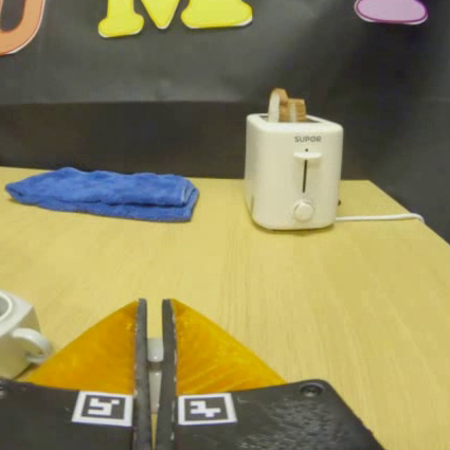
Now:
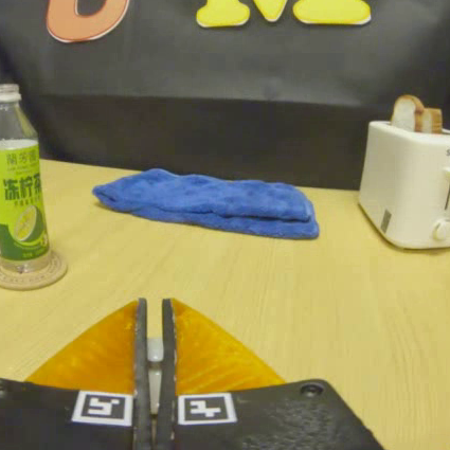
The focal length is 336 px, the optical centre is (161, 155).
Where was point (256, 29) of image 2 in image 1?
[150, 36]
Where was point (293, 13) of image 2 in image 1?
[181, 19]
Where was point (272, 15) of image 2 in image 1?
[163, 22]
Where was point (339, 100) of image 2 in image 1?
[222, 96]
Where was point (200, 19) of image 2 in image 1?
[101, 30]
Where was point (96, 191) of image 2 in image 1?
[8, 188]
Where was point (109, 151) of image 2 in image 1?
[30, 154]
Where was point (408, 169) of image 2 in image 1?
[262, 156]
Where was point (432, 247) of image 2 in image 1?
[298, 228]
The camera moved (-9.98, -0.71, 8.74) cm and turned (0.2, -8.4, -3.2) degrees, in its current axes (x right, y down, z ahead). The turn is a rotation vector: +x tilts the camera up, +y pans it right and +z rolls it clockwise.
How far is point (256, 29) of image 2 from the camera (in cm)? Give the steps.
In image 1: (150, 36)
Lens distortion: too large to triangulate
Depth by eye: about 60.3 cm
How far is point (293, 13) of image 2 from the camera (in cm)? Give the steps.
In image 1: (181, 19)
Lens distortion: too large to triangulate
Depth by eye: about 56.0 cm
